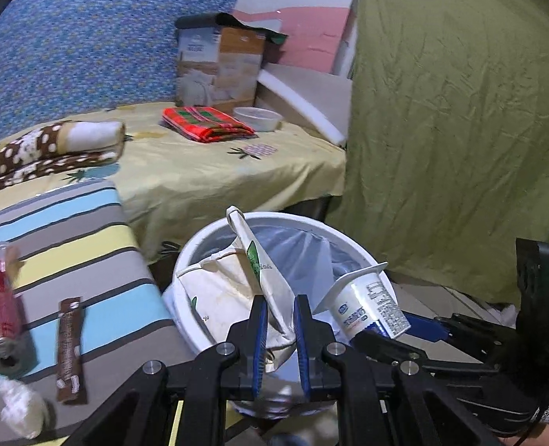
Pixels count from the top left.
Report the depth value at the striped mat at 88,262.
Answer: 19.7cm.
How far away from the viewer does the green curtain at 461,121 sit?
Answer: 65.8cm.
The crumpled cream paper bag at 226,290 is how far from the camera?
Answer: 13.9cm.
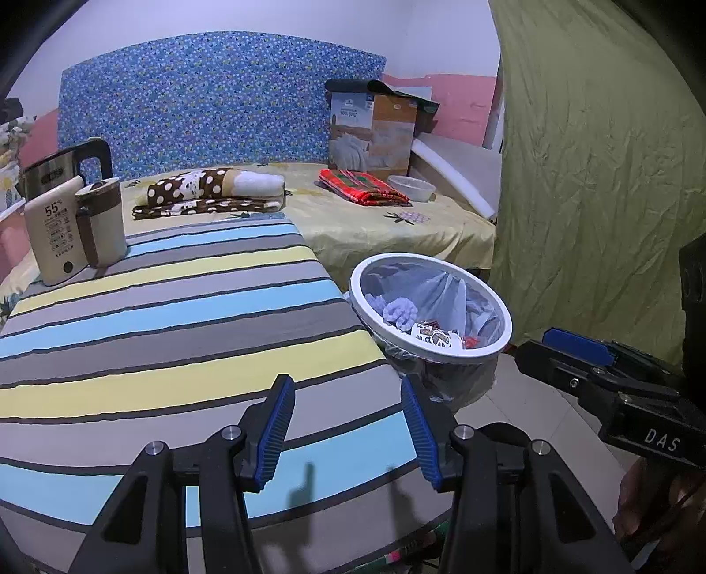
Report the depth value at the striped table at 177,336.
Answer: 24.0cm.
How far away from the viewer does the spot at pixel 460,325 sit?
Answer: 45.0cm.
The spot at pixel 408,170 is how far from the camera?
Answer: 139.2cm.
